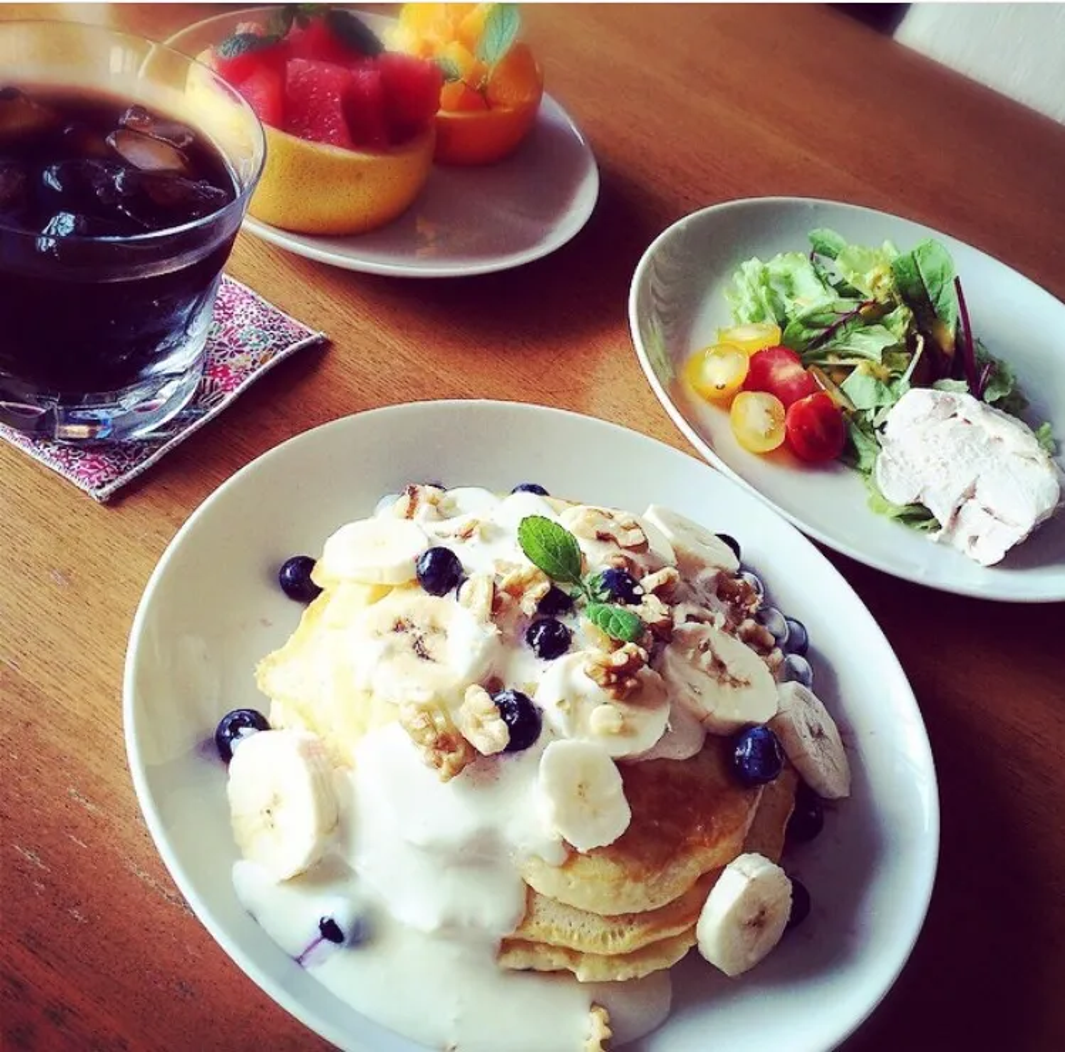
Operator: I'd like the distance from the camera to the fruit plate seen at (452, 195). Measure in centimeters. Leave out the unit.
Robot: 66.9
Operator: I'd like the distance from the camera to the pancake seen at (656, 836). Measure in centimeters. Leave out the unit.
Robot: 45.1
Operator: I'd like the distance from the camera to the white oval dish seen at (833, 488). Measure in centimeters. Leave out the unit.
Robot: 60.6
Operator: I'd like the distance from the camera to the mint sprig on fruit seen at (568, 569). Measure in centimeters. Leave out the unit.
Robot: 46.8
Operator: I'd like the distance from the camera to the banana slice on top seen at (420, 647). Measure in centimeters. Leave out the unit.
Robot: 46.0
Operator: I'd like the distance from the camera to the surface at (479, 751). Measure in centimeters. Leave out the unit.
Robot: 43.8
